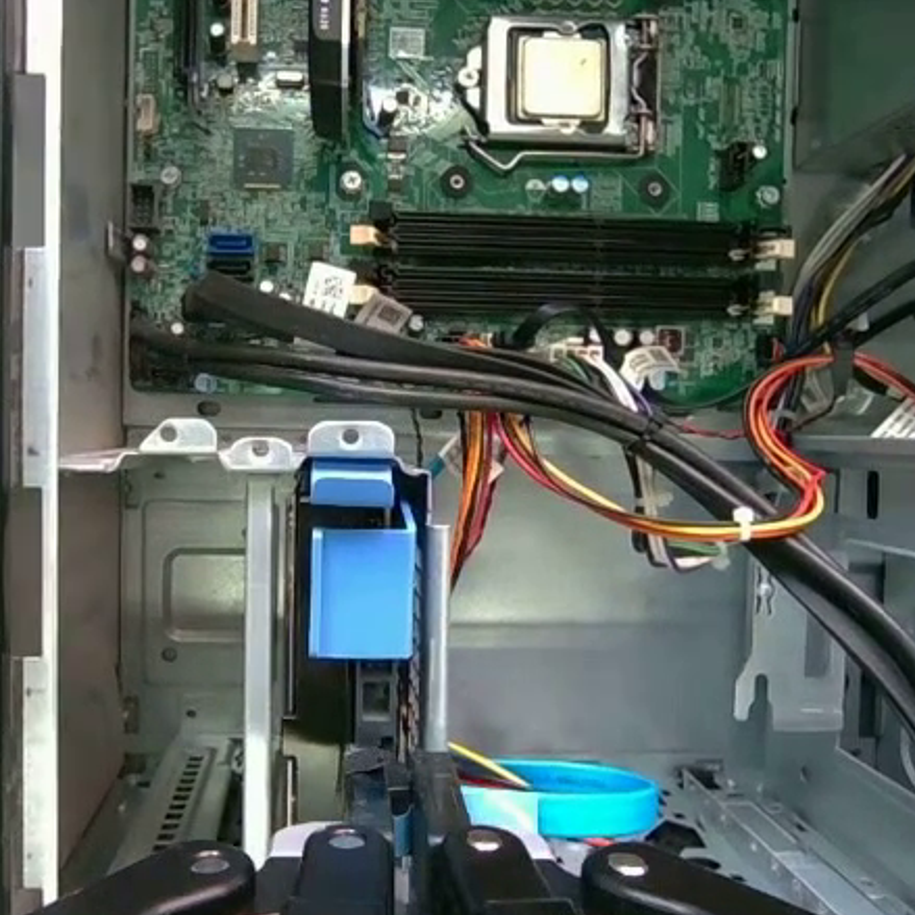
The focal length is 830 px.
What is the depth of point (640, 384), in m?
0.300
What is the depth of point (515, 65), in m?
0.302
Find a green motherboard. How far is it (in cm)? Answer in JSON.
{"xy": [228, 153], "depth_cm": 30.2}
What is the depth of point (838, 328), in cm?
30.0
